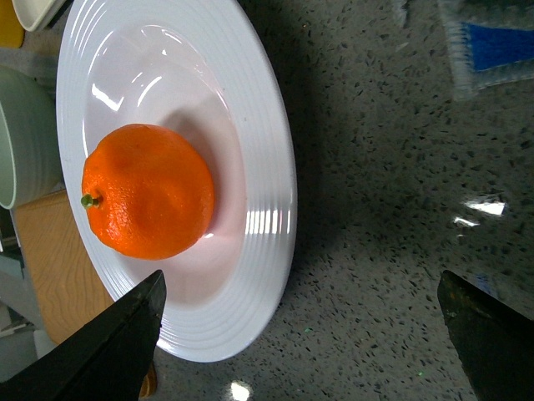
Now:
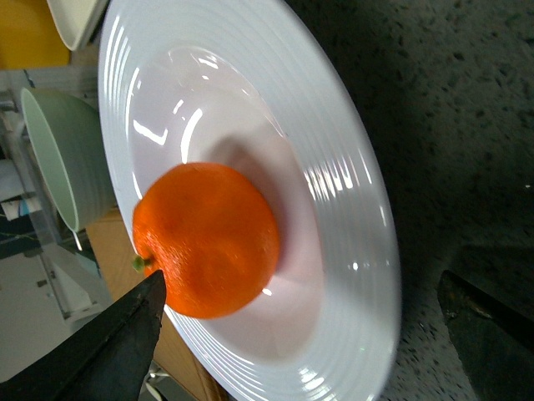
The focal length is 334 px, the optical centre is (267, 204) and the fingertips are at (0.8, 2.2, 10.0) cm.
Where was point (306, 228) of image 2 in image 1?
[237, 190]
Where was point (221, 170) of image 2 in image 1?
[169, 131]
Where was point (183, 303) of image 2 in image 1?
[126, 234]
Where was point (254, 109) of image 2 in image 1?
[204, 86]
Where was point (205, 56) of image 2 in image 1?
[168, 34]
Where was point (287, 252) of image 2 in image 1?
[220, 211]
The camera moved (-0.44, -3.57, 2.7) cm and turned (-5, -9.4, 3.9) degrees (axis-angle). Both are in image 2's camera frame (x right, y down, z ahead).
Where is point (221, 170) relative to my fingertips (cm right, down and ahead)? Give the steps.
Same point in image 1: (169, 131)
Lens distortion: small
Corrected for the turn = (169, 131) rotated by (5, 9.4, -3.9) degrees = (219, 108)
Parallax in y = 108 - 170 = -62 px
Pixels from centre = 108 - 204 = -96 px
Depth = (focal length * move down - pixels from centre * move ahead) / parallax = (334 * (-3.57) - (-96) * 2.7) / (-62) = (-1192.38 - (-259.2)) / (-62) = -933.18 / (-62) = 15.1 cm
Right of the camera = (x - centre x) * depth / focal length = (221 - 267) * 15.1 / 334 = -2.1 cm
Down from the camera = (y - centre y) * depth / focal length = (170 - 204) * 15.1 / 334 = -1.5 cm
Offset = (right, down, depth) - fingertips = (-2.1, -1.5, 15.1) - (0.8, 2.2, 10.0) = (-2.9, -3.7, 5.1) cm
Would the fingertips close on that exact spot? no
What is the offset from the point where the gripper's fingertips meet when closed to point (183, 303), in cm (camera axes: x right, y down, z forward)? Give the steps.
Same point in image 1: (126, 234)
Lens distortion: small
Corrected for the turn = (126, 234) rotated by (5, 9.4, -3.9) degrees = (189, 211)
Parallax in y = 211 - 303 = -92 px
Pixels from centre = 211 - 204 = 7 px
Depth = (focal length * move down - pixels from centre * move ahead) / parallax = (334 * (-3.57) - 7 * 2.7) / (-92) = (-1192.38 - 18.9) / (-92) = -1211.28 / (-92) = 13.2 cm
Right of the camera = (x - centre x) * depth / focal length = (183 - 267) * 13.2 / 334 = -3.3 cm
Down from the camera = (y - centre y) * depth / focal length = (303 - 204) * 13.2 / 334 = 3.9 cm
Offset = (right, down, depth) - fingertips = (-3.3, 3.9, 13.2) - (0.8, 2.2, 10.0) = (-4.1, 1.7, 3.2) cm
Would the fingertips close on that exact spot? no
